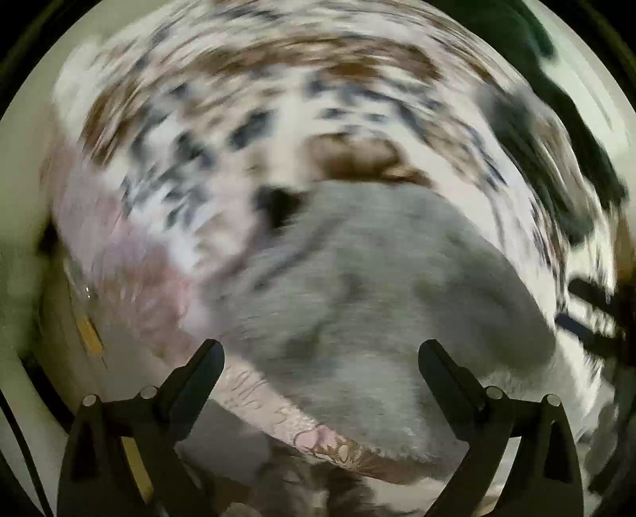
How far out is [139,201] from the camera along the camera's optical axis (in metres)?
0.180

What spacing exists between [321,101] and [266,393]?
0.925 ft

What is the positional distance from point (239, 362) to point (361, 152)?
215 mm

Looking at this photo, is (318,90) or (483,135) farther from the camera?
(483,135)

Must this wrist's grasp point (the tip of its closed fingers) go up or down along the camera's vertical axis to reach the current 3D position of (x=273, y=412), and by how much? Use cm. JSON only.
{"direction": "down", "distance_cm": 9.8}

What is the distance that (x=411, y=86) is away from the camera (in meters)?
0.234

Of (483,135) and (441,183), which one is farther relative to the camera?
(483,135)

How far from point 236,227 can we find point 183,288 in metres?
0.072

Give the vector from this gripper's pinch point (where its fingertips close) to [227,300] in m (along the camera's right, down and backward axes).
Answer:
(-0.076, -0.010, -0.060)

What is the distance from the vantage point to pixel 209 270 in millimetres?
191

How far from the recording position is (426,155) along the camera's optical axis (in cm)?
21.7

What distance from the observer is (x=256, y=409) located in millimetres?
197

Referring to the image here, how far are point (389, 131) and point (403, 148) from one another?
0.023m

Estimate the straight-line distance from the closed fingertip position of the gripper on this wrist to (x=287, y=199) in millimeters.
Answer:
115

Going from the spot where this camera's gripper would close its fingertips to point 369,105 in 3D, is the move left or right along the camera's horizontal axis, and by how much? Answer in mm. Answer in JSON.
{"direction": "right", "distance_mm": 52}

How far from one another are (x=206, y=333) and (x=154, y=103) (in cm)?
26.7

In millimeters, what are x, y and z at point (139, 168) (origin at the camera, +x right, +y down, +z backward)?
(-181, -103, -179)

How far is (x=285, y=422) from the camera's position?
0.199m

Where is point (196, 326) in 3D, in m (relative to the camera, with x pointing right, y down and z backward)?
(-0.108, 0.049, -0.191)

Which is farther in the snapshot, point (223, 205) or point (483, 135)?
point (483, 135)

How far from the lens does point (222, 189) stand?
19.2 centimetres

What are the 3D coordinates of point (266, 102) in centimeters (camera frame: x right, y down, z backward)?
(-5.1, -16.2, -18.9)

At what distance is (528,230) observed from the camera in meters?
0.247

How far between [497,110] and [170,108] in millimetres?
487

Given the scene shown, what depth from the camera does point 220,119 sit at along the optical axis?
0.185m
